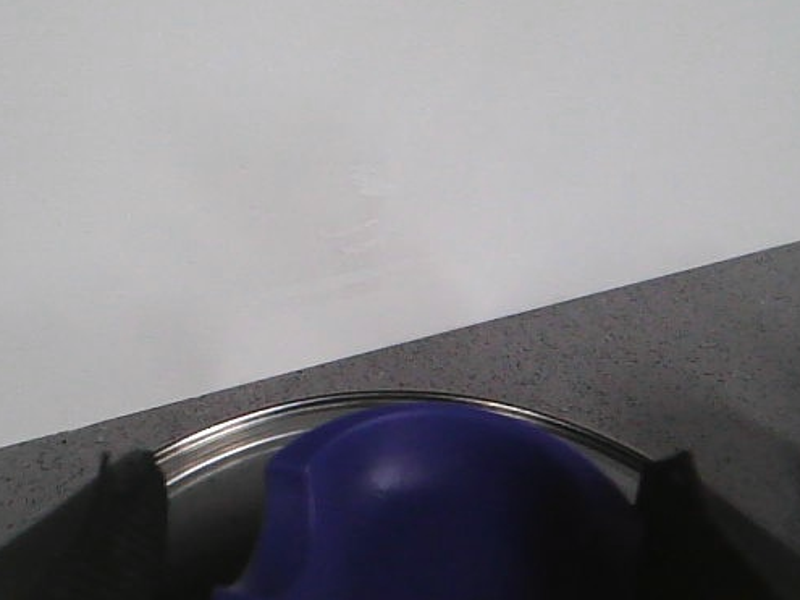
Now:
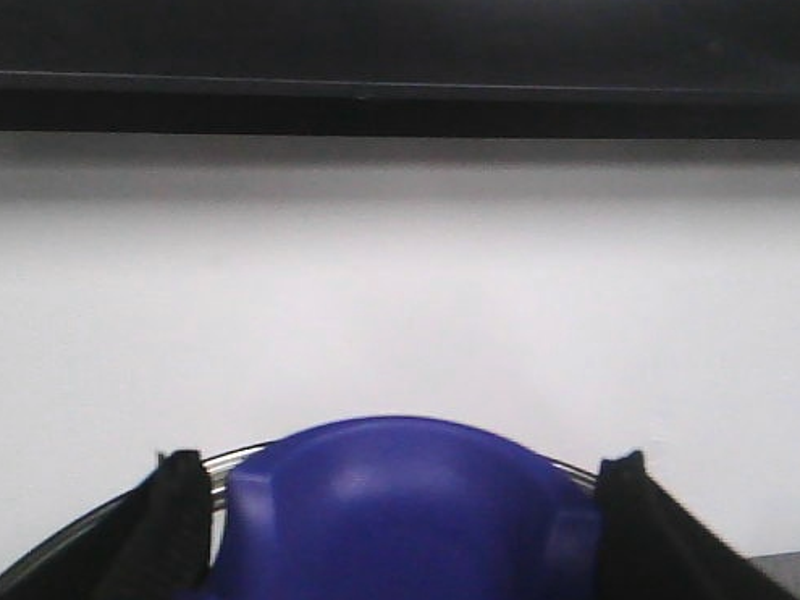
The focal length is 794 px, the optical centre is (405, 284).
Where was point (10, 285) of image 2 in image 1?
out of view
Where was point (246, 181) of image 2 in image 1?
out of view
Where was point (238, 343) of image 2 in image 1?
out of view
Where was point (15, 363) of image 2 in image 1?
out of view
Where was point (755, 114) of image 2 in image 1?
out of view
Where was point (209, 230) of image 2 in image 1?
out of view
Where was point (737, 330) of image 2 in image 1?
[450, 28]
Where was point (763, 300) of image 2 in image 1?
out of view
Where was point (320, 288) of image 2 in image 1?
out of view
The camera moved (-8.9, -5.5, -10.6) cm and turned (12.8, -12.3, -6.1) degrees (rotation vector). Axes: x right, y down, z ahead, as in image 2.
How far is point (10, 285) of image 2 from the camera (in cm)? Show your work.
In image 1: out of view, so can't triangulate
Depth ≈ 37.3 cm
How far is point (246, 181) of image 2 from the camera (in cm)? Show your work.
In image 1: out of view, so can't triangulate
Depth ≈ 37.9 cm
